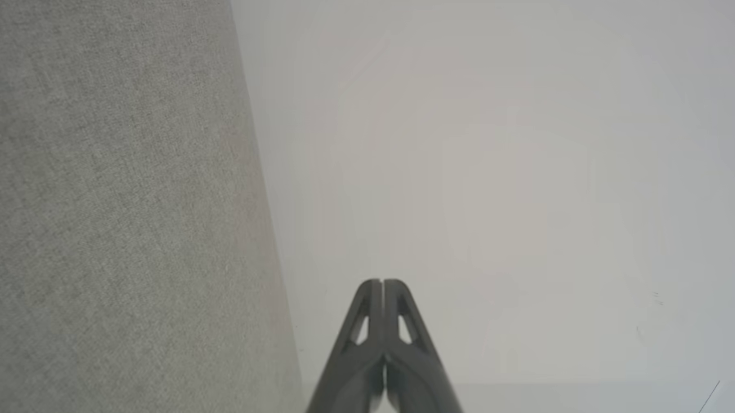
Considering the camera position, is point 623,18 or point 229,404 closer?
point 229,404

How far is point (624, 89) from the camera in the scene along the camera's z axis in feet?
1.46

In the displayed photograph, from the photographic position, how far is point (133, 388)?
0.625ft

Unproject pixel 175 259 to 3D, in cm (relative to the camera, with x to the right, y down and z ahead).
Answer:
(-10.5, 3.0, 22.5)

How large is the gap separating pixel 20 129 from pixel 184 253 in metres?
0.11

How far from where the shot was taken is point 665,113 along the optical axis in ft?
1.47

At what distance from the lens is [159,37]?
0.719ft

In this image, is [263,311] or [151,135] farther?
[263,311]

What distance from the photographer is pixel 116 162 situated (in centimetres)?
18.6

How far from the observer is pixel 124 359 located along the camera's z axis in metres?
0.19

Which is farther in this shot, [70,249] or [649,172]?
[649,172]

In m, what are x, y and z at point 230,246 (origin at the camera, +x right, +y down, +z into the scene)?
(-0.096, 0.029, 0.286)

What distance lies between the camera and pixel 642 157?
1.575 ft

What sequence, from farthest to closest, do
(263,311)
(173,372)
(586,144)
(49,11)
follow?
(586,144)
(263,311)
(173,372)
(49,11)

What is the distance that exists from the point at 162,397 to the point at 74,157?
0.13m

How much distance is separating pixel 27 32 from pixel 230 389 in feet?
0.77

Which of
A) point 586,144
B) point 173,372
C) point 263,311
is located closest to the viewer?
point 173,372

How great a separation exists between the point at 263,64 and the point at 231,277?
1.122 ft

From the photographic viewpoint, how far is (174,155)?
228 mm

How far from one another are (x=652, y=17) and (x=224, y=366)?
51.4 centimetres

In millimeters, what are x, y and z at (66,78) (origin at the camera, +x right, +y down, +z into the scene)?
(-118, -50, 162)

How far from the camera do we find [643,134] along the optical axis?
465 millimetres

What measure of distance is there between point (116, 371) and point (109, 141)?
104 millimetres
